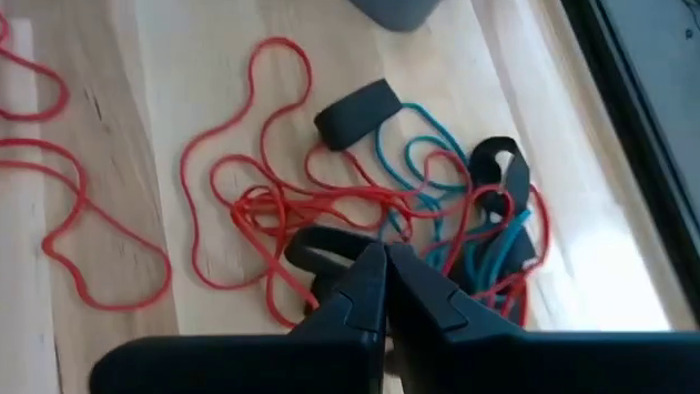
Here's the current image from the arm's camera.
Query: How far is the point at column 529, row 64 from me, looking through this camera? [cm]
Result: Around 26.5 cm.
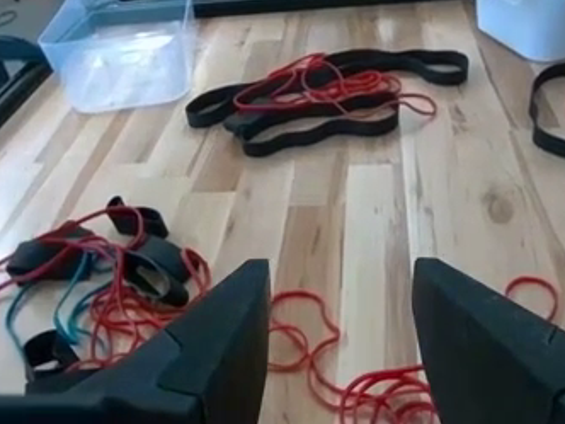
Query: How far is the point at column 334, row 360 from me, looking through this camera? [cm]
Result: Around 31.1 cm.
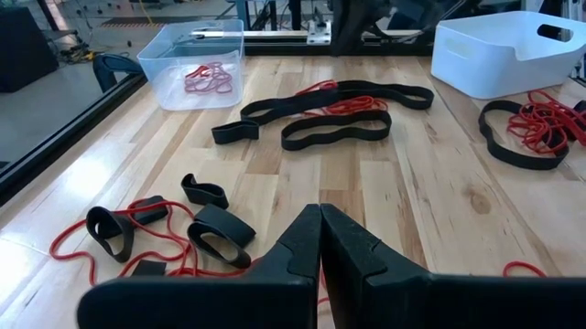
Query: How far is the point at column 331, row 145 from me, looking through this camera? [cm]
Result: Around 35.9 cm.
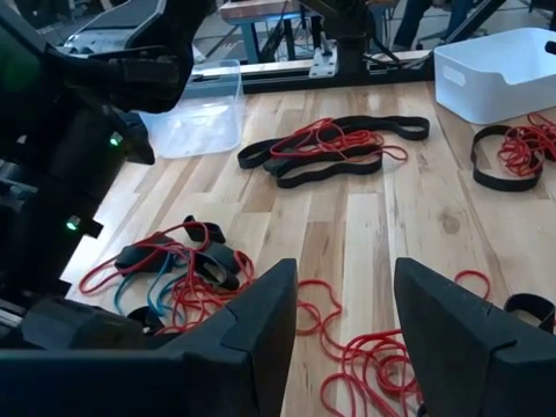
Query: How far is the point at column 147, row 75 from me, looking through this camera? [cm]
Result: Around 24.9 cm.
